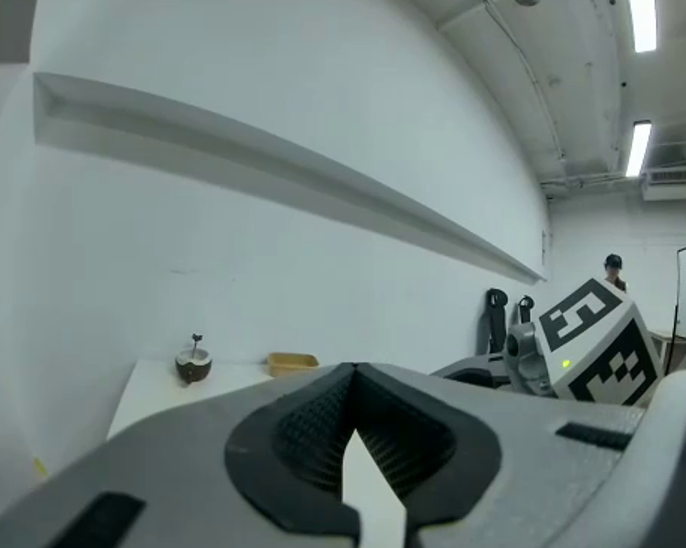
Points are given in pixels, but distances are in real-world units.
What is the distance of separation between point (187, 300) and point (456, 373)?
0.75 m

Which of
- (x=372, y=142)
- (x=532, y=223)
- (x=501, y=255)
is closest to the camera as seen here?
(x=372, y=142)

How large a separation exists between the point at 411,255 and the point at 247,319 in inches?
33.97

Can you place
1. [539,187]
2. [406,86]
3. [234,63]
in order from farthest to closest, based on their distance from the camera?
1. [539,187]
2. [406,86]
3. [234,63]

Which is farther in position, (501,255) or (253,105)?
(501,255)

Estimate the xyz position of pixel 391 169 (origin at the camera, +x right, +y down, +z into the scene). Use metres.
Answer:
(0.204, -0.437, 0.874)

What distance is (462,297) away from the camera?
1.54 meters

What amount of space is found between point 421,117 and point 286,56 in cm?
75.0

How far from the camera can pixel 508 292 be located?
215.9 cm

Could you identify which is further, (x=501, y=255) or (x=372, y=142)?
(x=501, y=255)

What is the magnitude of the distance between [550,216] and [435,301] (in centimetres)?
423.2

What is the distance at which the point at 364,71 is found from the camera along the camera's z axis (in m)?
0.77

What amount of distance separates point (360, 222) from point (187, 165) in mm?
701

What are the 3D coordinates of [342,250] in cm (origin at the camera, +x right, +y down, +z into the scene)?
(-0.3, -9.7, 94.1)

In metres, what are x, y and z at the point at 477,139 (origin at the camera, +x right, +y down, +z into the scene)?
(1.020, -1.009, 1.382)

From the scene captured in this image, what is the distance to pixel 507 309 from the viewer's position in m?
2.18

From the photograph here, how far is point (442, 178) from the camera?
109.7cm

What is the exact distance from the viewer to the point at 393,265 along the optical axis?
1117 mm

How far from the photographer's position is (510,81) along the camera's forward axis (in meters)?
1.47

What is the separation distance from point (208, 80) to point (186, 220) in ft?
1.42

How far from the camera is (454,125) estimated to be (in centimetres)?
118.7

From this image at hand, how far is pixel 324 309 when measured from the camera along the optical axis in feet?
3.02

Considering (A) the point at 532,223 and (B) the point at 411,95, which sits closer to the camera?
(B) the point at 411,95
